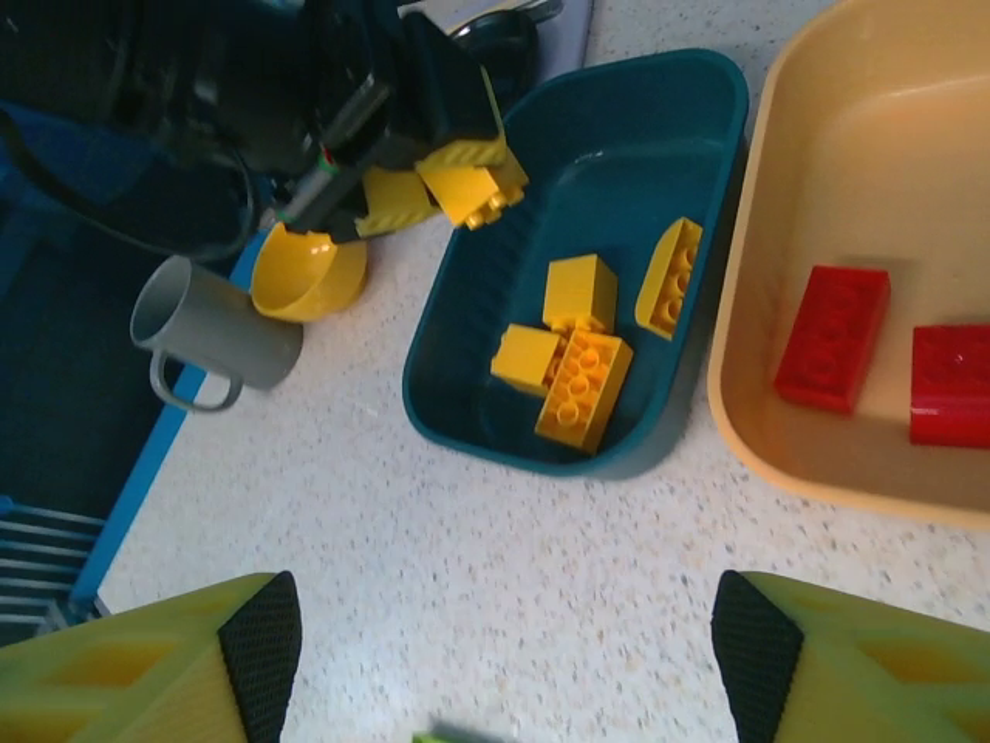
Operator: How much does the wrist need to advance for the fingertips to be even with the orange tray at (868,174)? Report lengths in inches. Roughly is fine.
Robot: Roughly 10 in.
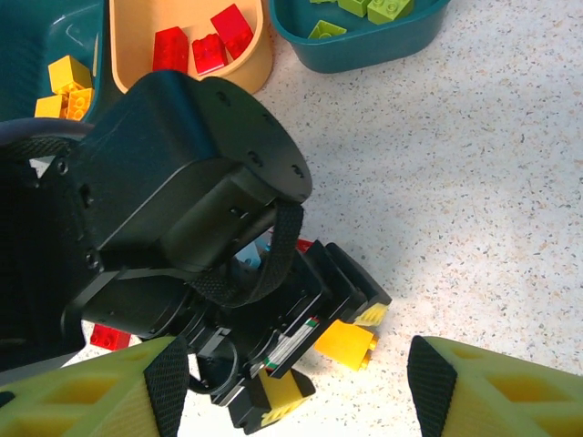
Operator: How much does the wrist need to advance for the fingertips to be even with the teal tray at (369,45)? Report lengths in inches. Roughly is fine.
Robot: Roughly 11 in.
